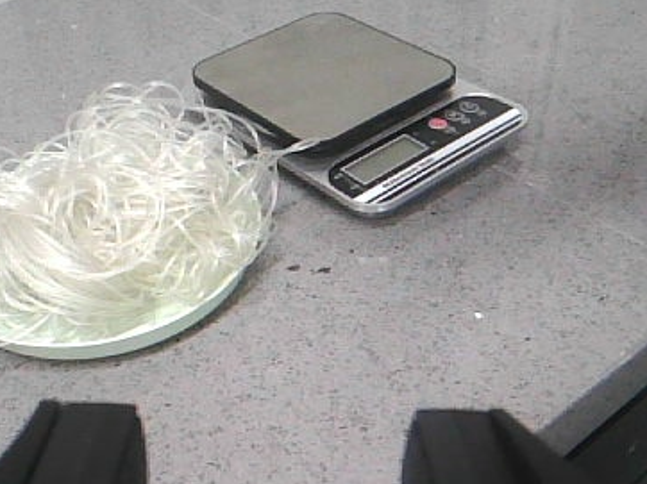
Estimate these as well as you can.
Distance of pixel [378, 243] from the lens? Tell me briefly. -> Maybe 50.2 centimetres.
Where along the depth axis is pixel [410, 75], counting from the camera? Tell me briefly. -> 58.0 centimetres or so.
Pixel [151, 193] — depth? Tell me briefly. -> Roughly 45.0 centimetres.
